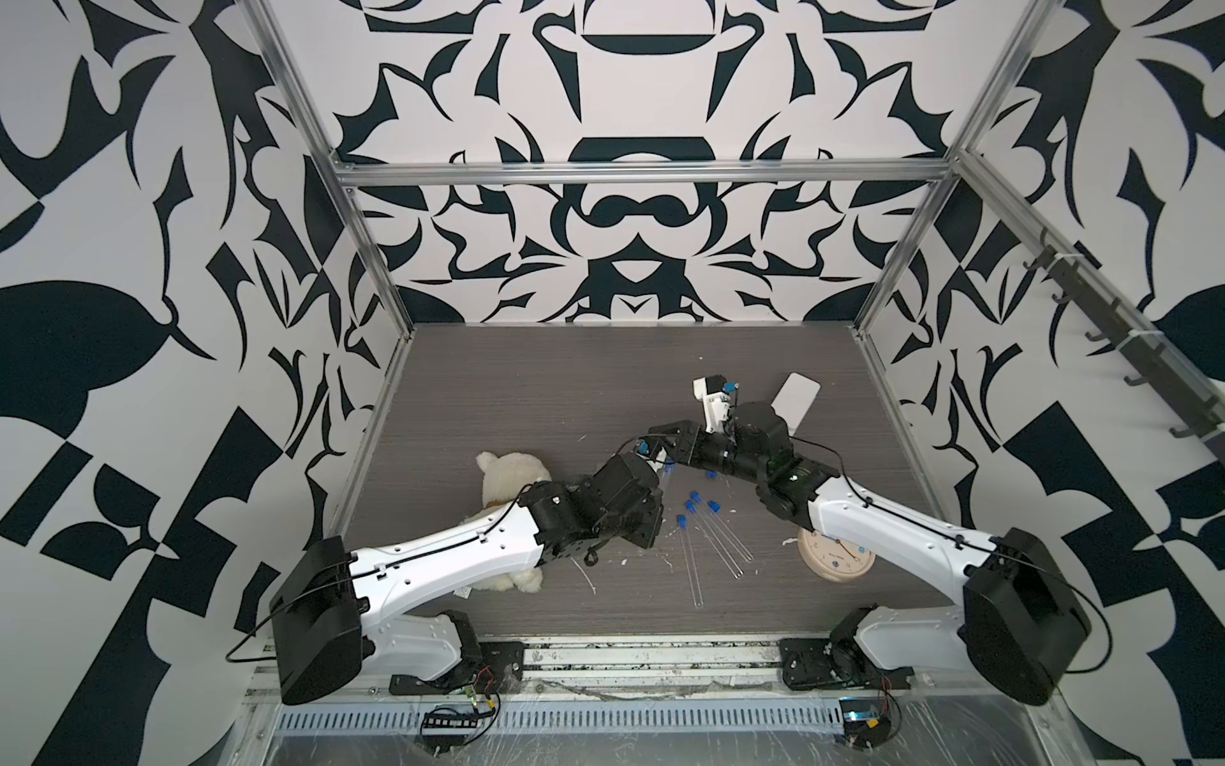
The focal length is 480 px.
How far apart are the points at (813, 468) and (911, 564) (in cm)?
15.6
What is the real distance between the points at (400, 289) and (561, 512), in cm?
86.7
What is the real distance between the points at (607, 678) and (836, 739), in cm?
34.1
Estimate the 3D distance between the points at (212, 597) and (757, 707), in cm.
79.9
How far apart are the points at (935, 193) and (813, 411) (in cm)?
50.0
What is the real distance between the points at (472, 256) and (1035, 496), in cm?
115.1
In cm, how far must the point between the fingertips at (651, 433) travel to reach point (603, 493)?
24.2
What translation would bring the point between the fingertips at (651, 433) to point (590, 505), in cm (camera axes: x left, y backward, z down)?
9.0, 21.9, 5.9
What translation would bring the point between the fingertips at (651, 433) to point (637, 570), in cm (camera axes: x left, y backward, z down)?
2.1, -5.5, 24.9
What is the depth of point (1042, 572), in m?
0.438
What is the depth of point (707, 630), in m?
0.792
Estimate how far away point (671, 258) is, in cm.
112.6
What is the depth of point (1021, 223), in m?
0.768
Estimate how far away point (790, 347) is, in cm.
125.8
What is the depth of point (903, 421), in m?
1.112
